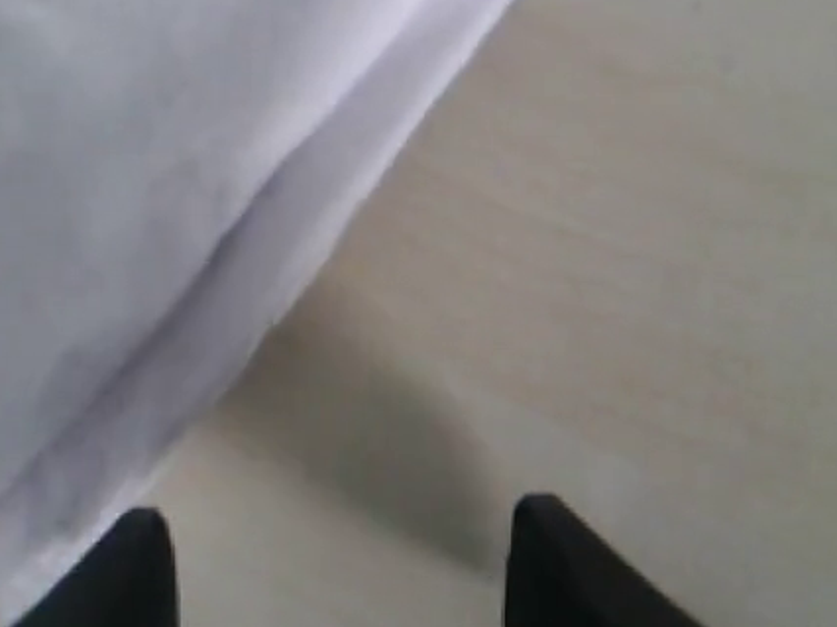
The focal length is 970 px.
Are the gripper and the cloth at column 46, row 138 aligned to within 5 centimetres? No.
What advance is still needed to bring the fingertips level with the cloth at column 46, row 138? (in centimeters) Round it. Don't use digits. Five centimetres.
